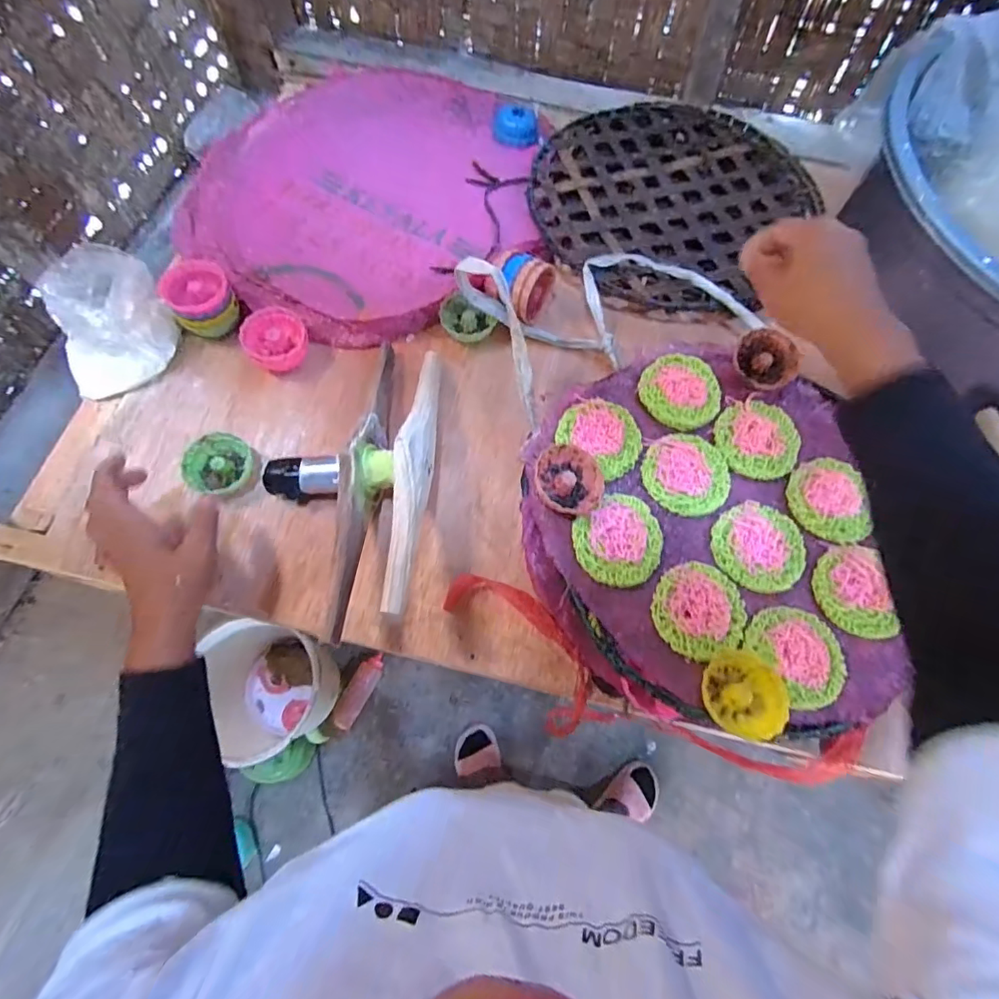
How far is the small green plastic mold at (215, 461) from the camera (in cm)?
48.5
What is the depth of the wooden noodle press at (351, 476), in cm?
45.7
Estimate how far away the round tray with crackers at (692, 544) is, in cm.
46.3
